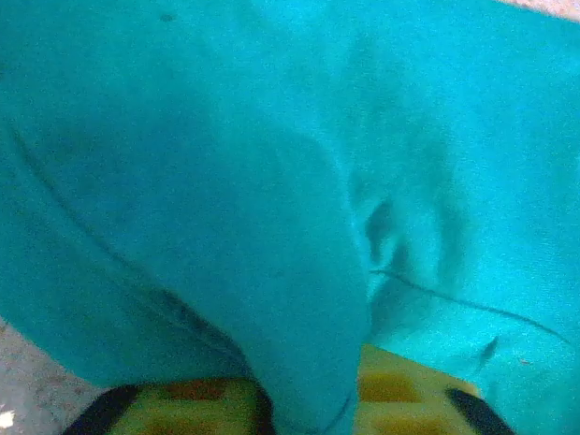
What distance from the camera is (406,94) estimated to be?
9.4 centimetres

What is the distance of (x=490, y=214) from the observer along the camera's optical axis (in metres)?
0.10

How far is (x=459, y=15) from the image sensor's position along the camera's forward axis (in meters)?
0.10

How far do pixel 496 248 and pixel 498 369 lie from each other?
3.4cm

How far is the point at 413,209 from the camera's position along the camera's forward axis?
0.308 ft

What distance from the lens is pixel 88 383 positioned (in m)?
0.08

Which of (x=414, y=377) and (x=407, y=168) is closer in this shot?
(x=414, y=377)

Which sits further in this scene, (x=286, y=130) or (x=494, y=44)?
(x=494, y=44)

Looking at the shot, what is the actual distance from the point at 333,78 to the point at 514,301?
78 millimetres

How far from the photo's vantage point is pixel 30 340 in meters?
0.07

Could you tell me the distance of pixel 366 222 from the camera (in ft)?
0.30

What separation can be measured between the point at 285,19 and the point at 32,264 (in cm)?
7.6

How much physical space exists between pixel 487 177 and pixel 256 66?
69 mm

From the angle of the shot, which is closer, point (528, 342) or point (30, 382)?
point (30, 382)

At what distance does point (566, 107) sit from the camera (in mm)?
111

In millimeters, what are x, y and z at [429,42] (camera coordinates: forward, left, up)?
(97, -37, 47)

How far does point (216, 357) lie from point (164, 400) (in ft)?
0.05

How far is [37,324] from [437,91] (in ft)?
0.35

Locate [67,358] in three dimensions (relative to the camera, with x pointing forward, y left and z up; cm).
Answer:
(7.4, 4.6, -2.9)

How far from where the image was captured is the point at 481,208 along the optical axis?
9.8 centimetres

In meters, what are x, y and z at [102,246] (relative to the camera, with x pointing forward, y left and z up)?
(0.070, 0.037, -0.006)
